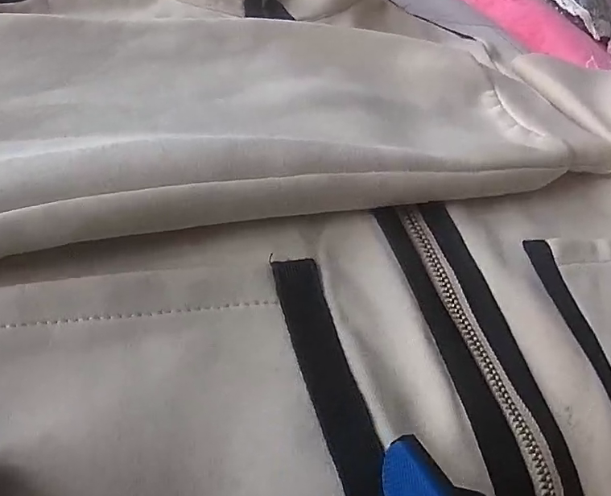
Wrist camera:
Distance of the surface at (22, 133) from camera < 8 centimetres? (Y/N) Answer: N
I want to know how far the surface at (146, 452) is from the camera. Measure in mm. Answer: Maybe 109 millimetres.
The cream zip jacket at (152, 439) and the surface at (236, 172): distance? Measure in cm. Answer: Roughly 9.4 centimetres.
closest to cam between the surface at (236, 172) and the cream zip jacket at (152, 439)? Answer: The cream zip jacket at (152, 439) is nearer.
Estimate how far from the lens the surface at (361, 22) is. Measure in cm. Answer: About 34.2 centimetres.
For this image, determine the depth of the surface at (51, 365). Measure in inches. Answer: Around 4.5 inches.
